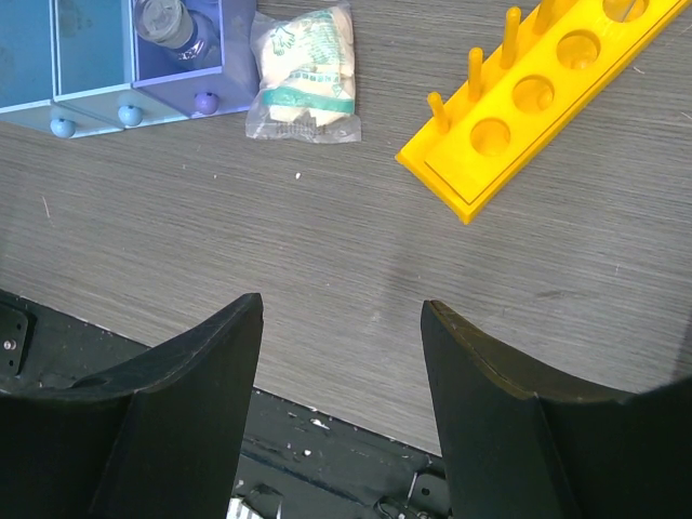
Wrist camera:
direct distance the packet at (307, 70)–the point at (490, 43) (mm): 144
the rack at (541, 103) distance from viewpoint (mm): 235
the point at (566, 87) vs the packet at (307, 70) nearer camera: point at (566, 87)
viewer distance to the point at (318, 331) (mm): 361
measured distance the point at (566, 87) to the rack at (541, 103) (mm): 14
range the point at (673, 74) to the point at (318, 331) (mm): 324
